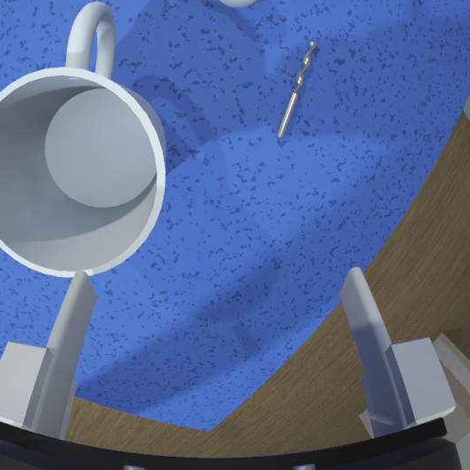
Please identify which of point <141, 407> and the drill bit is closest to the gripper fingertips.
The drill bit.

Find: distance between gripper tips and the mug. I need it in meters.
0.130 metres.

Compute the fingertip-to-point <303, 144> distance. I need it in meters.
0.133 metres.

